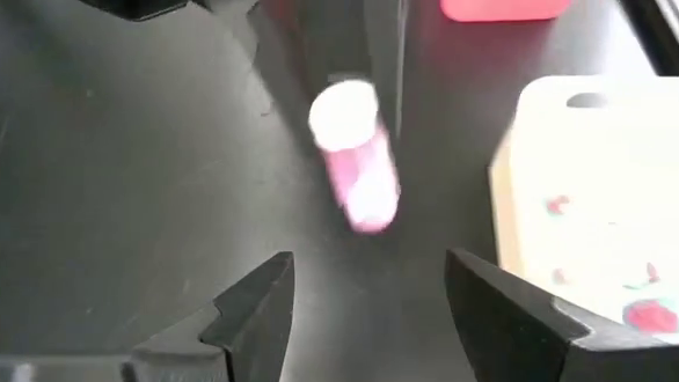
axial distance tip to the bottle at pixel 356,156 (centimeters): 2.6
lateral gap to the bottle at pixel 356,156 (centimeters): left 0.6
up-down alignment to the bottle at pixel 356,156, tool frame (centimeters): up 2.7
